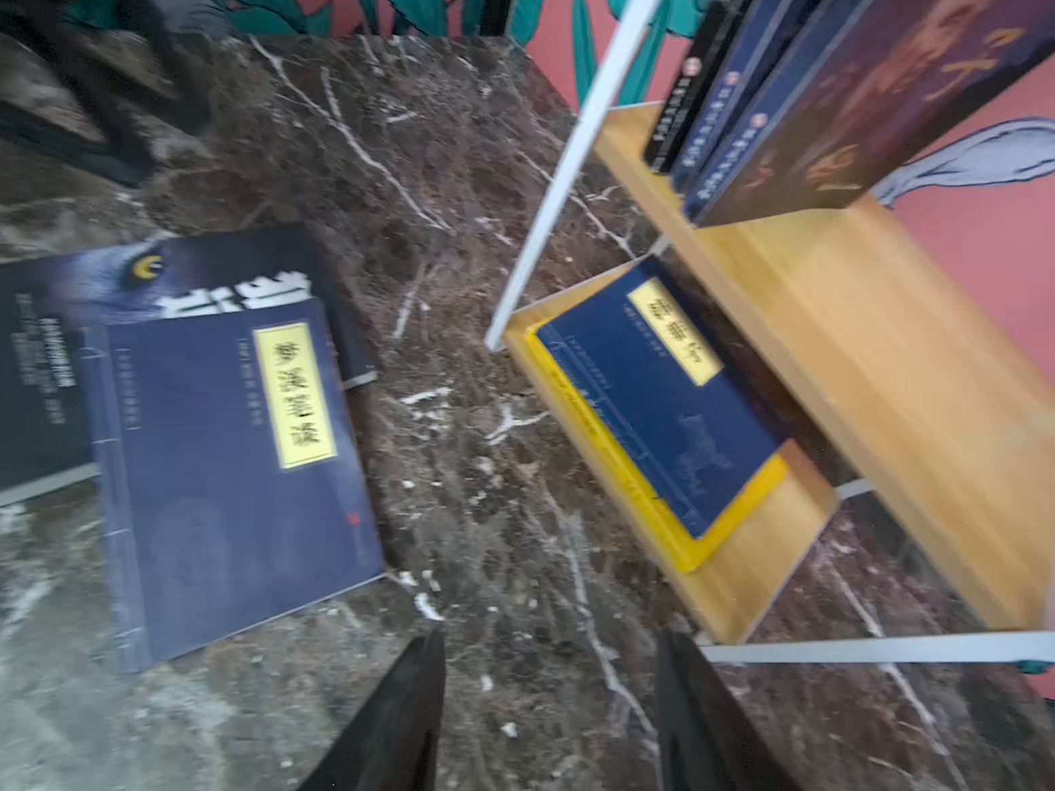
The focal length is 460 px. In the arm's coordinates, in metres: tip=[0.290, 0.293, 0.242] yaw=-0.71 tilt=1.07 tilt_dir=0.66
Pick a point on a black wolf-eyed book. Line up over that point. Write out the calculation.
Black wolf-eyed book: pixel (17, 373)
Where the gripper would land: (412, 693)
Offset right in the picture ≈ -0.248 m
Offset up in the picture ≈ 0.146 m
Picture right, in the arm's axes = (cos(yaw), sin(yaw)) = (cos(-0.71), sin(-0.71)) = (0.758, -0.652)
Picture up, in the arm's axes = (-sin(yaw), cos(yaw)) = (0.652, 0.758)
Move = offset right × picture right + offset up × picture up = -0.248 × (0.758, -0.652) + 0.146 × (0.652, 0.758) = (-0.093, 0.272) m
New position = tip + move = (0.290, 0.293) + (-0.093, 0.272) = (0.197, 0.565) m
Length of the move = √((-0.093)² + 0.272²) = 0.287 m
Lined up already (within 0.02 m)? 0.287 ≥ 0.02, so no
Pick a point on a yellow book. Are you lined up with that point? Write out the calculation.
Yellow book: pixel (641, 500)
Where the gripper would land: (412, 693)
Offset right in the picture ≈ 0.138 m
Offset up in the picture ≈ 0.112 m
Picture right, in the arm's axes = (cos(yaw), sin(yaw)) = (cos(-0.71), sin(-0.71)) = (0.758, -0.652)
Picture up, in the arm's axes = (-sin(yaw), cos(yaw)) = (0.652, 0.758)
Move = offset right × picture right + offset up × picture up = 0.138 × (0.758, -0.652) + 0.112 × (0.652, 0.758) = (0.178, -0.005) m
New position = tip + move = (0.290, 0.293) + (0.178, -0.005) = (0.468, 0.288) m
Length of the move = √(0.178² + (-0.005)²) = 0.178 m
Lined up (within 0.02 m)? 0.178 ≥ 0.02, so no
